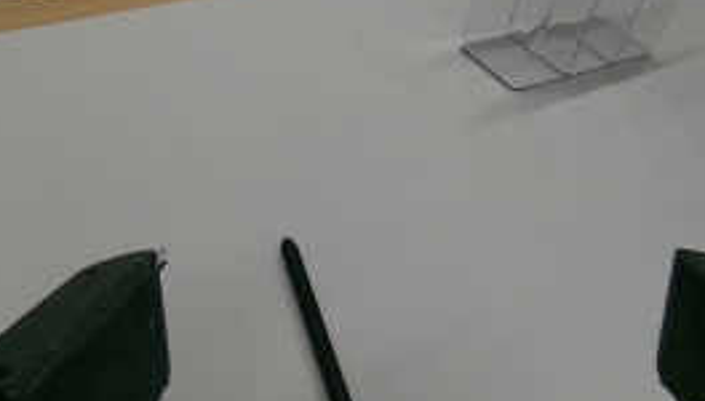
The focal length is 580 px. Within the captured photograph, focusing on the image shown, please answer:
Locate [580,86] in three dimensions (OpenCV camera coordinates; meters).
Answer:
(0.141, -0.070, 0.363)

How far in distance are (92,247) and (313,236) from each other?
0.092 meters

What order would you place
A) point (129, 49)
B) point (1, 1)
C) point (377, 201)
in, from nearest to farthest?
point (377, 201) < point (129, 49) < point (1, 1)

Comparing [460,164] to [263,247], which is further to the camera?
[460,164]

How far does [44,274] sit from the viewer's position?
227mm

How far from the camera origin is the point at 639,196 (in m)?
0.291

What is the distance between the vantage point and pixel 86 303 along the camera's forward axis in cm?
7.4

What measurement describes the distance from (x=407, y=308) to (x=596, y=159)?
0.494 ft

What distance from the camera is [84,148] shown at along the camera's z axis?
284 mm

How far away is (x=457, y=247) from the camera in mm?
256

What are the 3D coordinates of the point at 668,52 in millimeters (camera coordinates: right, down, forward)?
(218, -102, 405)

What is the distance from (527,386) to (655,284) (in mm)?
85

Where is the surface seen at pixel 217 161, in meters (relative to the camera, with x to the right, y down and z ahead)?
(-0.066, -0.019, 0.285)

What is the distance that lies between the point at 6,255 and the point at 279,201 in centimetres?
11.4

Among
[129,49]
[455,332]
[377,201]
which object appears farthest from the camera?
[129,49]

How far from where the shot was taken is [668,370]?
93mm

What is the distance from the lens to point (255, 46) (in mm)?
366

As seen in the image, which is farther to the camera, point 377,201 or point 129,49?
point 129,49

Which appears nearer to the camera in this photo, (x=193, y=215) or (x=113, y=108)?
(x=193, y=215)

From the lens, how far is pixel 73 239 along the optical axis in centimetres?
24.2

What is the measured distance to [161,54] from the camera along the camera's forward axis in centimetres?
35.2

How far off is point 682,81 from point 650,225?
0.502 feet

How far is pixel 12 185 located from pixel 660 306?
0.289 meters
